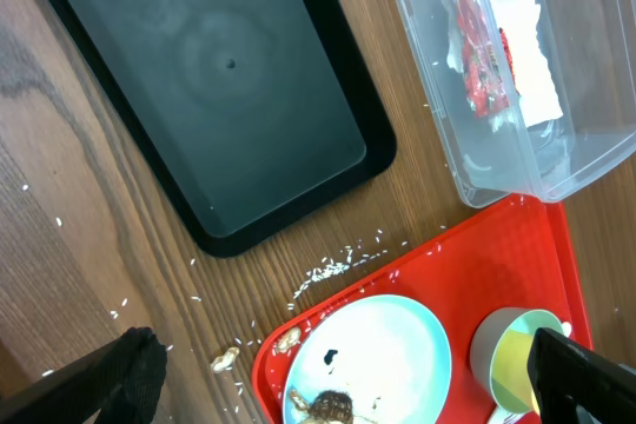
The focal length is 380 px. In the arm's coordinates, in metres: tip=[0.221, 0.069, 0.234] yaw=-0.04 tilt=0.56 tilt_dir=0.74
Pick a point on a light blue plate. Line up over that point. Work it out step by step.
Light blue plate: at (389, 369)
Spot straight below the gripper: (223, 231)
Error right in the image: about 0.160 m
Error up in the image: about -0.149 m
Image right, in the arm's axes = (cos(yaw), sin(yaw)) = (cos(-0.04), sin(-0.04)) = (0.999, -0.040)
Image up, in the arm's axes = (-sin(yaw), cos(yaw)) = (0.040, 0.999)
Move = error right * image right + error up * image up = 0.160 * (0.999, -0.040) + (-0.149) * (0.040, 0.999) = (0.154, -0.155) m
New position = tip + move = (0.221, 0.069) + (0.154, -0.155) = (0.375, -0.086) m
Length of the move = sqrt(0.154^2 + (-0.155)^2) = 0.218 m
Lined up already (within 0.02 m)? 0.218 >= 0.02, so no
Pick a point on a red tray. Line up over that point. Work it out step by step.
Red tray: at (496, 264)
Spot straight below the gripper: (223, 231)
Error right in the image: about 0.306 m
Error up in the image: about -0.052 m
Image right, in the arm's axes = (cos(yaw), sin(yaw)) = (cos(-0.04), sin(-0.04)) = (0.999, -0.040)
Image up, in the arm's axes = (-sin(yaw), cos(yaw)) = (0.040, 0.999)
Move = error right * image right + error up * image up = 0.306 * (0.999, -0.040) + (-0.052) * (0.040, 0.999) = (0.304, -0.064) m
New position = tip + move = (0.221, 0.069) + (0.304, -0.064) = (0.525, 0.005) m
Length of the move = sqrt(0.304^2 + (-0.064)^2) = 0.311 m
Lined up already (within 0.02 m)? 0.311 >= 0.02, so no
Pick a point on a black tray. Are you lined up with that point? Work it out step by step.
Black tray: at (234, 80)
Spot straight below the gripper: (223, 231)
Error right in the image: about 0.009 m
Error up in the image: about 0.125 m
Image right, in the arm's axes = (cos(yaw), sin(yaw)) = (cos(-0.04), sin(-0.04)) = (0.999, -0.040)
Image up, in the arm's axes = (-sin(yaw), cos(yaw)) = (0.040, 0.999)
Move = error right * image right + error up * image up = 0.009 * (0.999, -0.040) + 0.125 * (0.040, 0.999) = (0.014, 0.125) m
New position = tip + move = (0.221, 0.069) + (0.014, 0.125) = (0.235, 0.194) m
Length of the move = sqrt(0.014^2 + 0.125^2) = 0.126 m
Lined up (within 0.02 m)? 0.126 >= 0.02, so no
